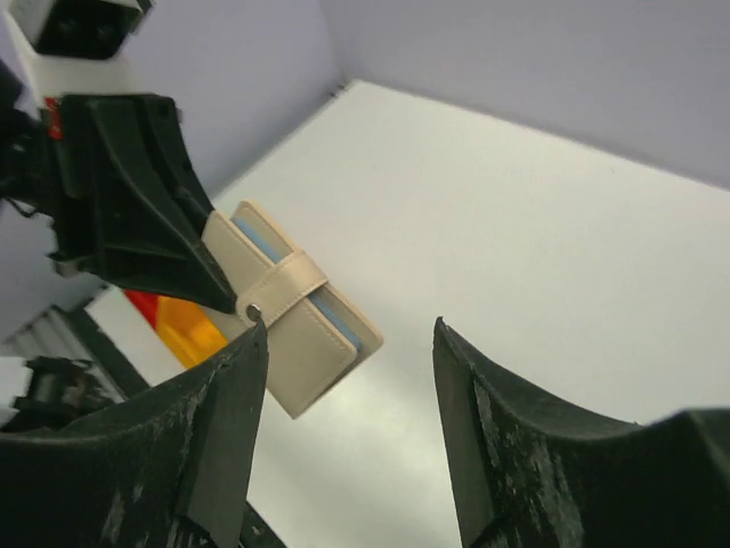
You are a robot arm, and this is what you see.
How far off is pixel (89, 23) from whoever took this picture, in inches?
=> Maybe 8.4in.
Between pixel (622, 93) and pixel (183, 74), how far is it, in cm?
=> That's roughly 69.3cm.
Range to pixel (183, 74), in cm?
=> Depth: 76.0cm.
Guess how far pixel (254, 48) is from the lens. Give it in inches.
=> The camera is 33.1in from pixel (254, 48).
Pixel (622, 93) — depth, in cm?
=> The depth is 62.2cm.
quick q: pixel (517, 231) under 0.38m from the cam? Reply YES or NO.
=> NO
